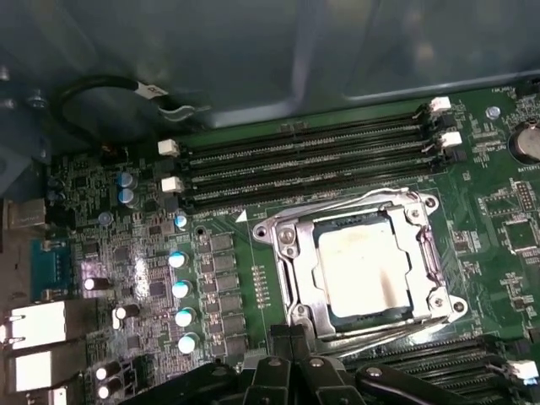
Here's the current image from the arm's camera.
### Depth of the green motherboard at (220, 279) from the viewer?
168 millimeters

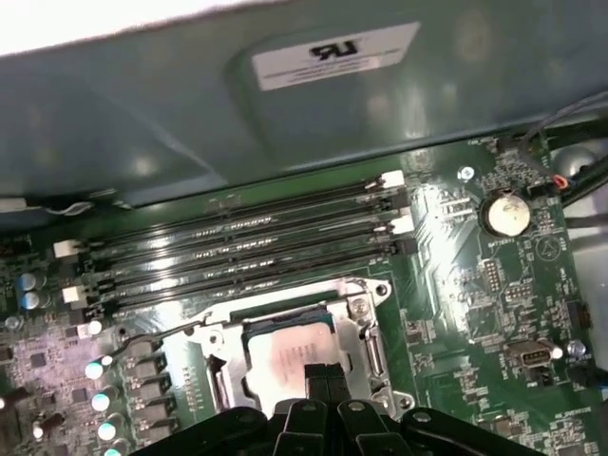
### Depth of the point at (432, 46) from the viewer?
76 millimeters

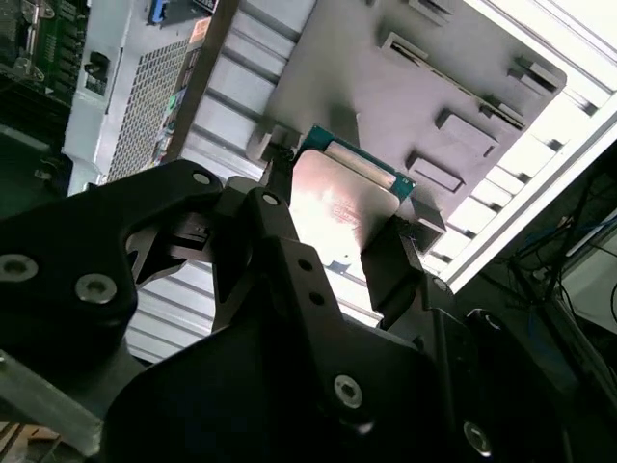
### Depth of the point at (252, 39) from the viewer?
327 millimeters

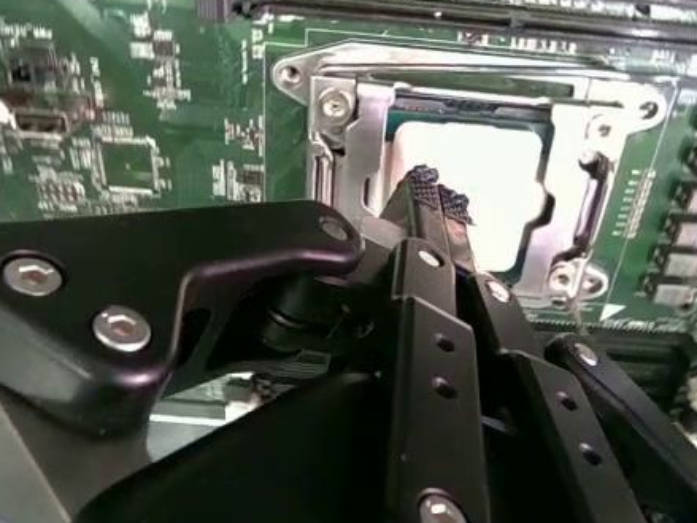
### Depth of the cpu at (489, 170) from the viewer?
165 millimeters

